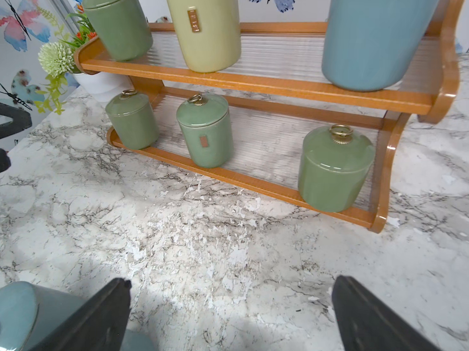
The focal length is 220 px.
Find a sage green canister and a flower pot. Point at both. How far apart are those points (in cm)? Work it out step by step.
Sage green canister: at (337, 151), depth ≈ 23.5 cm
Flower pot: at (105, 84), depth ≈ 45.7 cm
Offset across the image ≈ 40.5 cm
Depth offset = 45.7 − 23.5 = 22.2 cm
Distance = √(offset across the image² + depth offset²) = √(40.5² + 22.2²) = 46.2 cm
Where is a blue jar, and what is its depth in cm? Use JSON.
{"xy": [382, 9], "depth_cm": 15.5}
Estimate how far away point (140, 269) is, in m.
0.308
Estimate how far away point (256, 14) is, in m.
0.506
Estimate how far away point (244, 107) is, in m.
0.457
